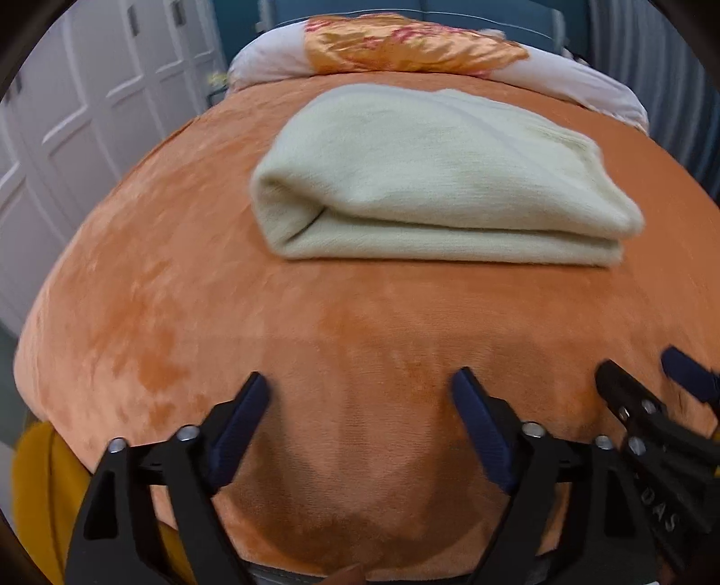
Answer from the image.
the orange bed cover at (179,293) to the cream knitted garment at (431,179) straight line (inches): 6.5
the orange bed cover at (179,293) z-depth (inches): 6.0
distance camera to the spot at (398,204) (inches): 5.1
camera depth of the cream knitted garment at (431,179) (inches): 5.0
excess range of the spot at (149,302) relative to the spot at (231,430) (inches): 3.0
